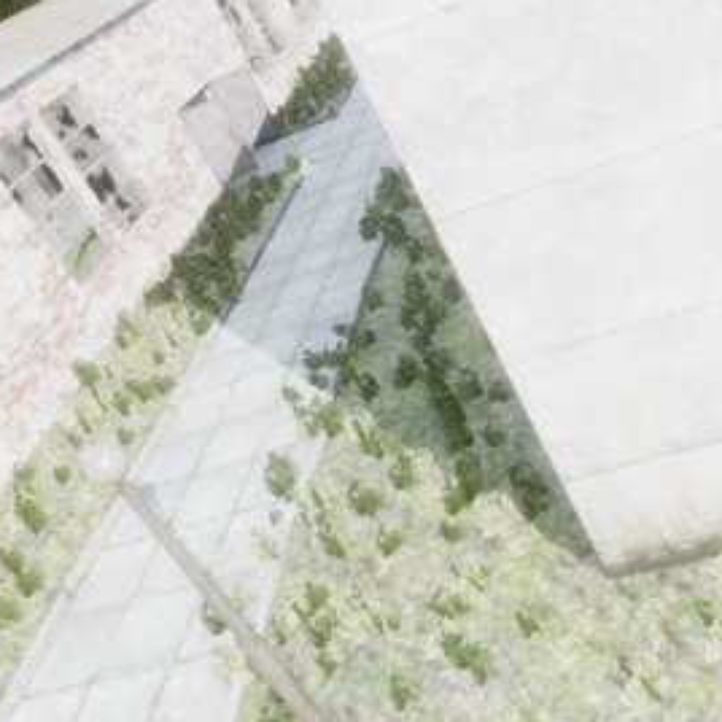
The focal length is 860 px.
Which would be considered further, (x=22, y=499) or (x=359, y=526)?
(x=22, y=499)

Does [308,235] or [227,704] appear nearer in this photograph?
[227,704]

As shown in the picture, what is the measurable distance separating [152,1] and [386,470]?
16.8m

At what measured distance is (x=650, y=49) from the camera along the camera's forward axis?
4971mm

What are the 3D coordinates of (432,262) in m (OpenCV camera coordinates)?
(1.24, -1.70, 14.37)

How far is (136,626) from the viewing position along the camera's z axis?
10.8m

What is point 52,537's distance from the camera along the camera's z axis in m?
12.8

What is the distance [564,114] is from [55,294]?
1356 cm

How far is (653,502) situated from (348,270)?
30.1 ft

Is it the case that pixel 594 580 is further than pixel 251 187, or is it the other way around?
pixel 251 187

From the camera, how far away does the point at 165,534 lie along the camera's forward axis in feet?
23.7

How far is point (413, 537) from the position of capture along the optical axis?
31.8 feet

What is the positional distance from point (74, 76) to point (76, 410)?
7957 mm

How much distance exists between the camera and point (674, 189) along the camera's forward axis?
5529 mm

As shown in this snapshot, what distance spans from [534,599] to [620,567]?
888 millimetres

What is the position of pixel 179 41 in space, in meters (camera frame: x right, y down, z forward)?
(-4.85, -8.70, 23.08)

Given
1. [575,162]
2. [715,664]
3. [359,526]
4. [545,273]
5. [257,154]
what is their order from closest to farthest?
[575,162] → [545,273] → [715,664] → [359,526] → [257,154]

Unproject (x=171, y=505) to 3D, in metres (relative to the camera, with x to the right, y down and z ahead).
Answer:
(-2.42, 1.78, 12.49)

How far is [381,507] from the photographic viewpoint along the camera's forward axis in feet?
33.7

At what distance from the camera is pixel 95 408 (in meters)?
15.7

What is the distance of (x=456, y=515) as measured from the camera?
9.61 meters

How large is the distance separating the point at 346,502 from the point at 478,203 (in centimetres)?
560

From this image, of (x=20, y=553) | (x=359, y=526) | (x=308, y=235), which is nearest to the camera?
(x=359, y=526)
